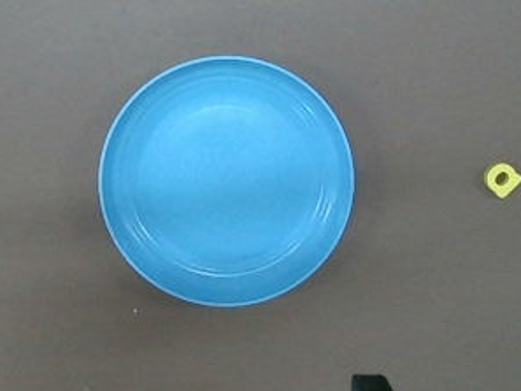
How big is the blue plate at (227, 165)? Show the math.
Actual span ≈ 19.5 cm
Opposite edges: (100, 181), (353, 181)
Apparent span = 353 - 100 = 253 px
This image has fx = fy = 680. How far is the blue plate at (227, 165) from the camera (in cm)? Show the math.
Depth = focal length * actual span / apparent span = 680 * 19.5 / 253 = 52.4 cm
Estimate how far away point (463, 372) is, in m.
0.57
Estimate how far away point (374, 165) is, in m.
0.55
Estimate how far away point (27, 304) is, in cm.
56.1
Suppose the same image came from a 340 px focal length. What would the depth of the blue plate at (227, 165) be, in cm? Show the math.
Depth = focal length * actual span / apparent span = 340 * 19.5 / 253 = 26.2 cm
